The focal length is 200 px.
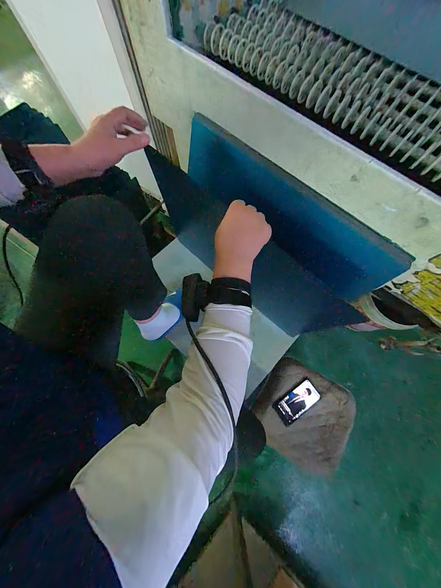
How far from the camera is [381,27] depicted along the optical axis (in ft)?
1.744

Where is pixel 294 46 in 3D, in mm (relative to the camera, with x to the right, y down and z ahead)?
(144, -482, 397)

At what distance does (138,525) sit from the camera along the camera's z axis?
132mm

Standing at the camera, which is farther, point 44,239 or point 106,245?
point 106,245

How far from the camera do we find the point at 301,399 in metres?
0.718

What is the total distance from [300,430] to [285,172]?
2.558ft

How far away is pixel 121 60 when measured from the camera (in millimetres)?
762

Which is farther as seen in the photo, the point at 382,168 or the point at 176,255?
the point at 176,255

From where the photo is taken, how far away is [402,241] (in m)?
0.368

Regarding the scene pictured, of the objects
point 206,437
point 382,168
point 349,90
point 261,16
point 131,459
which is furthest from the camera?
point 261,16

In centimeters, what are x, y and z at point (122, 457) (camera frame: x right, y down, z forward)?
(-7.9, 13.3, 16.5)

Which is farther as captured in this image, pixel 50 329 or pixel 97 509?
pixel 50 329

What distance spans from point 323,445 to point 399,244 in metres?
0.668

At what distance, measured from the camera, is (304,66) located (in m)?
0.372

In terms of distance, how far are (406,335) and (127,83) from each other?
136.2 cm

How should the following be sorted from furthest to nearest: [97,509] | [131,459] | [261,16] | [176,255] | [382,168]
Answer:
1. [176,255]
2. [261,16]
3. [382,168]
4. [131,459]
5. [97,509]

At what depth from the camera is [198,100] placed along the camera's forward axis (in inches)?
18.57

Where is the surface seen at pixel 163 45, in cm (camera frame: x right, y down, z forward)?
(-12.0, -52.5, 43.0)

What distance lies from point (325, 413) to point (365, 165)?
747 millimetres

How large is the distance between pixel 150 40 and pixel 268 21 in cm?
25.4

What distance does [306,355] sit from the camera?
2.482ft

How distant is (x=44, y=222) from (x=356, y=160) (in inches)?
21.71

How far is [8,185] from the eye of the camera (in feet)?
1.048
